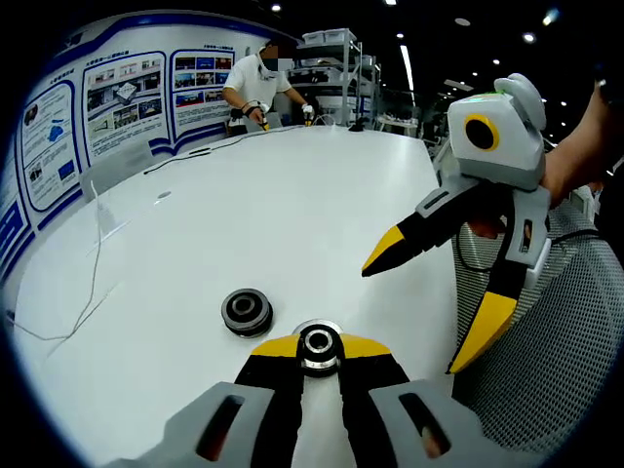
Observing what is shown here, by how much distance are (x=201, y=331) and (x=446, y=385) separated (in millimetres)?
214

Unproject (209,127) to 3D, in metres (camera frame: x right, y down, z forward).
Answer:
(-1.332, -1.380, 2.028)

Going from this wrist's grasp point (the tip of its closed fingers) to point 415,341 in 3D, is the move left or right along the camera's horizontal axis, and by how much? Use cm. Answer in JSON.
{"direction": "right", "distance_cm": 8.2}

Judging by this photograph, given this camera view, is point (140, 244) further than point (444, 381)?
Yes

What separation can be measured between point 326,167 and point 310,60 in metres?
3.75

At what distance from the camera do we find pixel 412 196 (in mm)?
384

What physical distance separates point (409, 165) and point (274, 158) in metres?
0.43

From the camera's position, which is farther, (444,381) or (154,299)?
(154,299)

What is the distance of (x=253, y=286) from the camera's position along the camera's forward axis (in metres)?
0.20

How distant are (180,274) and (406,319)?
249 mm

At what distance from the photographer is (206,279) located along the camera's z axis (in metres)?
0.20

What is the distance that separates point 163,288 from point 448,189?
31.0cm

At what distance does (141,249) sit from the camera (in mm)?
238

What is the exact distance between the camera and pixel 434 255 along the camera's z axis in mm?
237

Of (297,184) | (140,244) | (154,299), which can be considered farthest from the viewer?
(297,184)

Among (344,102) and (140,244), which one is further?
(344,102)

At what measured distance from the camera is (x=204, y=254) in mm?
235

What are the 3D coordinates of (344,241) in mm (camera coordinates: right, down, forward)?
(35, 3, 262)

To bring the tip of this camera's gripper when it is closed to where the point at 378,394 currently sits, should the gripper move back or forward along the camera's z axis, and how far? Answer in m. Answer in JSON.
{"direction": "back", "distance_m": 0.065}

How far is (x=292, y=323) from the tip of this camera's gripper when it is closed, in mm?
58

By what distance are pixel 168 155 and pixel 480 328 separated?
8.349 ft

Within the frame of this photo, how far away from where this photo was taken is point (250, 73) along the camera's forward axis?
110.4 centimetres

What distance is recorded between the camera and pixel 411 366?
0.13m

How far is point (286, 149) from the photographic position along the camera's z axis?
27.83 inches

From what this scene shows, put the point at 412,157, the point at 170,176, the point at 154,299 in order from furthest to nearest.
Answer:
1. the point at 412,157
2. the point at 170,176
3. the point at 154,299

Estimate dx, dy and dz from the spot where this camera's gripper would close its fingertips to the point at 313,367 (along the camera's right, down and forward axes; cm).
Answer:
(-0.6, 2.7, 0.4)

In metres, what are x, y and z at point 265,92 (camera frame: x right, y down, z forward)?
(-0.403, -1.154, 1.289)
